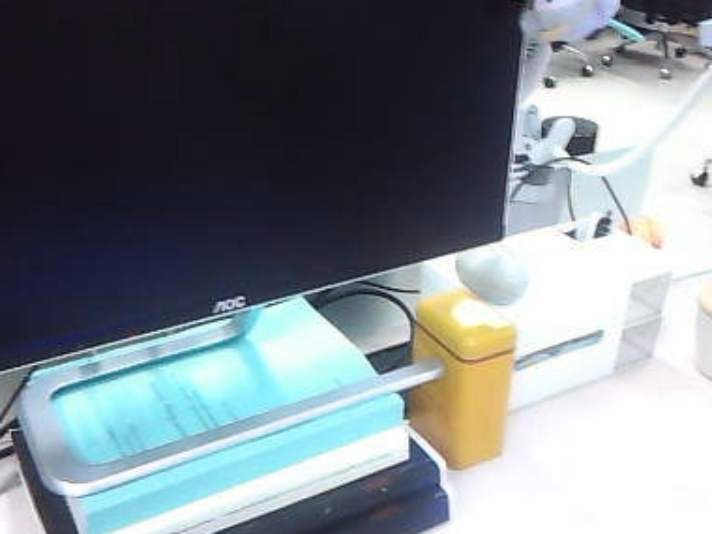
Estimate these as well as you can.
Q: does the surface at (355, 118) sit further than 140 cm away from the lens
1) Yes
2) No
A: 2
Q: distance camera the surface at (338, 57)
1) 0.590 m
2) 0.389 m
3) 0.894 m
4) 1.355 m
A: 1
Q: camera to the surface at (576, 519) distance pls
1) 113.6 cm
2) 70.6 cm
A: 2
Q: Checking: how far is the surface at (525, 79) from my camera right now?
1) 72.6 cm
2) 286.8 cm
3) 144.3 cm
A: 1
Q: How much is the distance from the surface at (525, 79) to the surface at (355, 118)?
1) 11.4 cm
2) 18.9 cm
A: 2
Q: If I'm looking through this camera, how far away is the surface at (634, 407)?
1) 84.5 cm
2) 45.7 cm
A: 1
